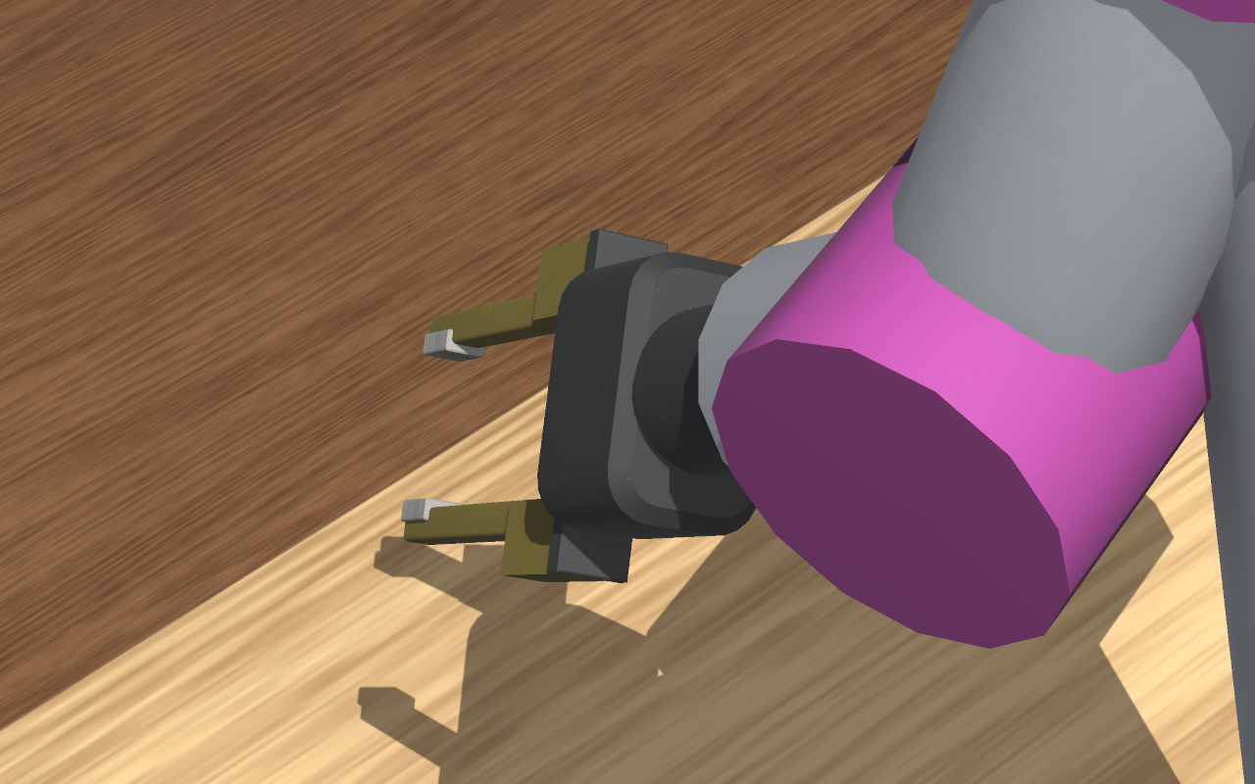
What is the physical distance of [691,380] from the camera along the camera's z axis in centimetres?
63.6

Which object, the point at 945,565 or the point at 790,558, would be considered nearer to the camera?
the point at 945,565

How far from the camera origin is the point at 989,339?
51.7 centimetres

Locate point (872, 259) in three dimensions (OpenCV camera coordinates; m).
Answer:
(0.047, -0.025, 0.535)

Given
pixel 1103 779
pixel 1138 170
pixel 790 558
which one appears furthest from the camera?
pixel 790 558

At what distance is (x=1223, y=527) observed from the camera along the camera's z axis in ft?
1.92

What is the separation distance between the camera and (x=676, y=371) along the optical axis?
64.3cm

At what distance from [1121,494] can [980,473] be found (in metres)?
0.03

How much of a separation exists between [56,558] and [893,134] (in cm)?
69.0

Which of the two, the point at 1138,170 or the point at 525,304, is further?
the point at 525,304

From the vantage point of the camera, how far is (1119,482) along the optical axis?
1.743 feet

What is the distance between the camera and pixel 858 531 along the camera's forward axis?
557 mm

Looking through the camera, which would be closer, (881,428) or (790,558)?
(881,428)

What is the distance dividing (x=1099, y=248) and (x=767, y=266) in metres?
0.12

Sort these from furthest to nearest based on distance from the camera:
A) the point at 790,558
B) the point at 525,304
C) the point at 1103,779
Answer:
the point at 790,558 > the point at 1103,779 > the point at 525,304

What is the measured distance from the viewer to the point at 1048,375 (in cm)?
51.8

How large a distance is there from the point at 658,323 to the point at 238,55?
5.155ft

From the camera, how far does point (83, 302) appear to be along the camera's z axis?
2036 mm

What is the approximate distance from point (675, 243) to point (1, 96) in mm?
547

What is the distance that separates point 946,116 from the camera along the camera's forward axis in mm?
513

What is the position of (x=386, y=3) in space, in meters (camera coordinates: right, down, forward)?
(-0.190, -0.306, 2.217)

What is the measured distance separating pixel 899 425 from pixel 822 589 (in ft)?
1.74

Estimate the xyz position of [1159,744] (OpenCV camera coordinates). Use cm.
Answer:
(18.9, 12.5, 100.0)
